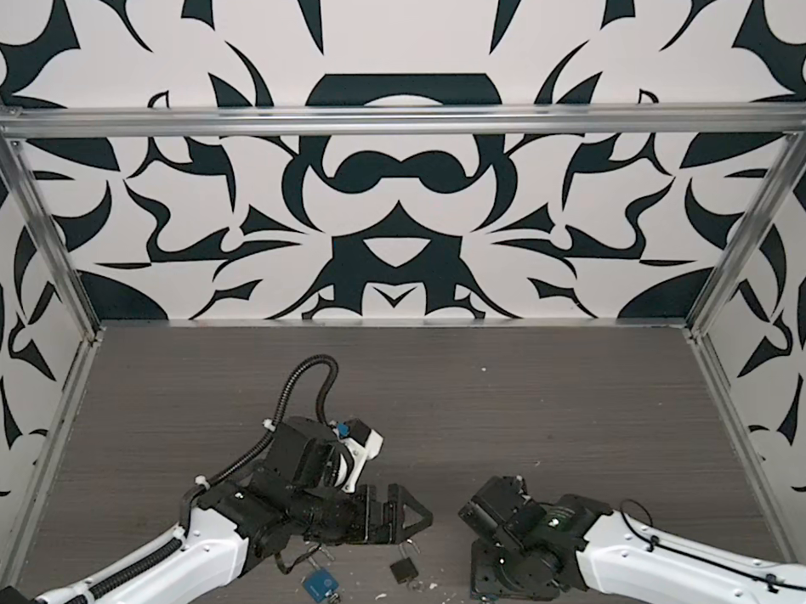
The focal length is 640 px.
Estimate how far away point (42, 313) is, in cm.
113.5
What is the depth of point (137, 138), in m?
0.991
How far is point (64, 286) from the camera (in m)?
1.176
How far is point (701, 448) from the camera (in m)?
1.071
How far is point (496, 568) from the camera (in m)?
0.770
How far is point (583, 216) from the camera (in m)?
1.122
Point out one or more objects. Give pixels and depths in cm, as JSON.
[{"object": "black padlock", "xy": [404, 569], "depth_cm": 92.6}, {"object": "blue padlock", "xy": [320, 584], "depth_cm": 90.3}]
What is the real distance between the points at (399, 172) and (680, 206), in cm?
48.8
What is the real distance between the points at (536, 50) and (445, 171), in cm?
21.6
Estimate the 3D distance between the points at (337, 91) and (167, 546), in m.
0.714
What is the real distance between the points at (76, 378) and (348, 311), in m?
0.533
